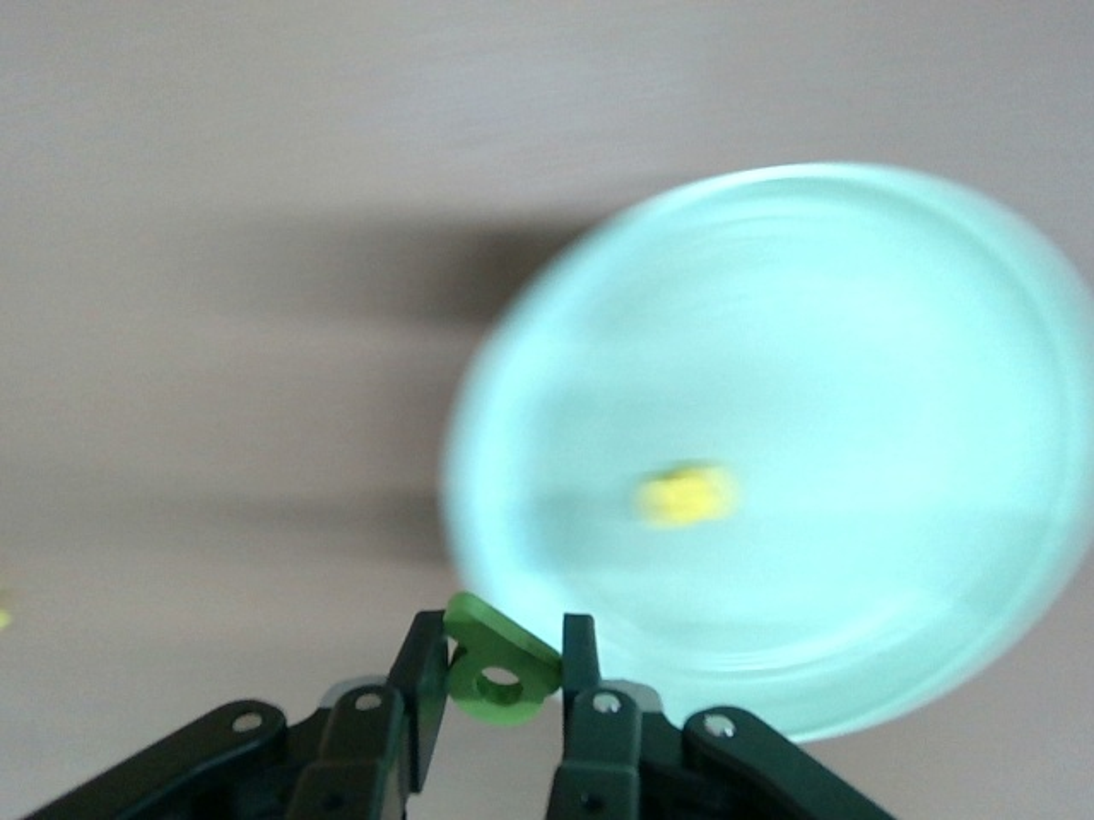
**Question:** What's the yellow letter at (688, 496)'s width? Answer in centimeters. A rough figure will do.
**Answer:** 2 centimeters

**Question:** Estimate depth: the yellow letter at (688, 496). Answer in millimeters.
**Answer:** 225 millimeters

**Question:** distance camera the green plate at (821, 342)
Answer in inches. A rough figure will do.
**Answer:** 8 inches

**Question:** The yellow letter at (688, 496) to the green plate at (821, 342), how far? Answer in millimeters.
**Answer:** 67 millimeters

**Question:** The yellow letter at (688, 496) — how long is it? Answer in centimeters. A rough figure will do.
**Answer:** 3 centimeters

